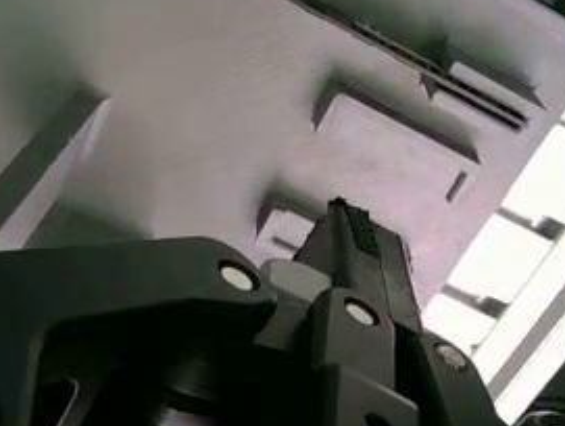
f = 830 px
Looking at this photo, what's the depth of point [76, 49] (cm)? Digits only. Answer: 28.7
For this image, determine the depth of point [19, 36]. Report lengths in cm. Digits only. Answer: 28.6
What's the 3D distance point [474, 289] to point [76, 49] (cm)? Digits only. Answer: 17.3
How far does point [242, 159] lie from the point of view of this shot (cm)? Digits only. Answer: 30.0
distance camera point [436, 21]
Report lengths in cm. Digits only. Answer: 27.7
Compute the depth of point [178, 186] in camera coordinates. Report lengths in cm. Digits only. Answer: 30.6
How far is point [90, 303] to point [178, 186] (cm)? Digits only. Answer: 21.1
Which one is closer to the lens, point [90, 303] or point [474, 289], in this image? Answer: point [90, 303]
